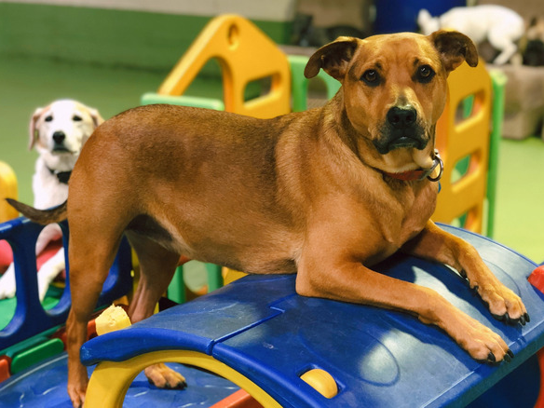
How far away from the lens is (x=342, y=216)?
165 cm

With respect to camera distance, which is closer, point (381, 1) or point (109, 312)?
point (109, 312)

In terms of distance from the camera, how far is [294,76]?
3.29 metres

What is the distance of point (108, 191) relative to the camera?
5.94 feet

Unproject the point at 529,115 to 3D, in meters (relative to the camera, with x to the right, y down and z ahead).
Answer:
(1.88, -0.65, 5.71)

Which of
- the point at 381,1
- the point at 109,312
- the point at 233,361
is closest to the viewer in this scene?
the point at 233,361

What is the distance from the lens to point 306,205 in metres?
1.72

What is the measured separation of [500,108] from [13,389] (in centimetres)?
222

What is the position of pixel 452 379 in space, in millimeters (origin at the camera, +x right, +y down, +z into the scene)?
(338, 330, 1466)

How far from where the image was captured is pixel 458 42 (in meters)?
1.70

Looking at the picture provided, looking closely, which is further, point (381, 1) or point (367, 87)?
point (381, 1)

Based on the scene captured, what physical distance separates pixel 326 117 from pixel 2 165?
1.27m

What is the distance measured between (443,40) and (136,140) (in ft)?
2.42

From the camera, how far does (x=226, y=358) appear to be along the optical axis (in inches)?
55.1

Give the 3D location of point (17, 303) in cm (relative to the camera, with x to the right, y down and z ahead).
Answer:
(-73, 28, 222)

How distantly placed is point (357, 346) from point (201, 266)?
7.53 feet

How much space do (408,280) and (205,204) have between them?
1.63 ft

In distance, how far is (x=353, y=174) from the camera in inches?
66.1

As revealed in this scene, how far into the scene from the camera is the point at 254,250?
1.82 metres

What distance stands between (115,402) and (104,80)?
6.22 m

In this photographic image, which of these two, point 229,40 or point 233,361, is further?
point 229,40

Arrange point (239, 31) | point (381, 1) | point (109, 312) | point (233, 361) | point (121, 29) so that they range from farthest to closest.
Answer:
point (121, 29)
point (381, 1)
point (239, 31)
point (109, 312)
point (233, 361)

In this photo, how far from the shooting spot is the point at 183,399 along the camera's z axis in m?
2.09
